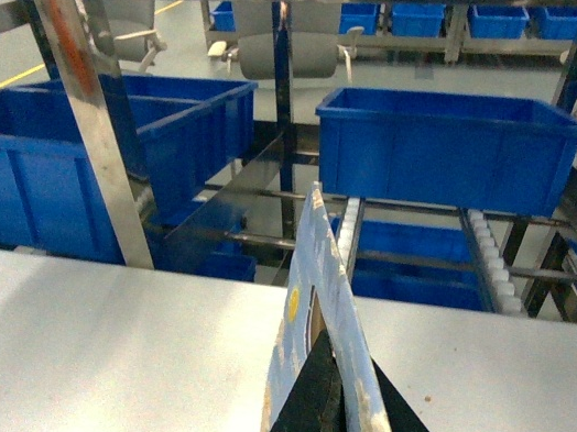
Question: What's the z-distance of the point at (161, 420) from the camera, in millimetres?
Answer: 367

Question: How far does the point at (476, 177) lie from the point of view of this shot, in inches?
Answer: 31.2

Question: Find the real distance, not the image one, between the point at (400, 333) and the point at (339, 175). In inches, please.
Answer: 18.3

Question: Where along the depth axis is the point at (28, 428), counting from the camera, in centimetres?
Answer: 36.7

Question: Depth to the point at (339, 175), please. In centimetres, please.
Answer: 85.1

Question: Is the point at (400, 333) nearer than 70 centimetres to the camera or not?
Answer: yes

